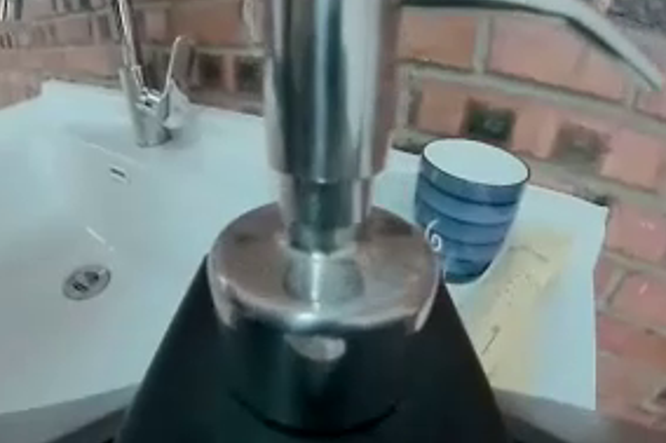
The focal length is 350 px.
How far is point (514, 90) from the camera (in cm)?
26.7
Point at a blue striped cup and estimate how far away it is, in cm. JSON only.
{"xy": [456, 191], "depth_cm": 23.2}
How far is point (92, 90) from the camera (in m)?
0.569
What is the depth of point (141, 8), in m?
0.446
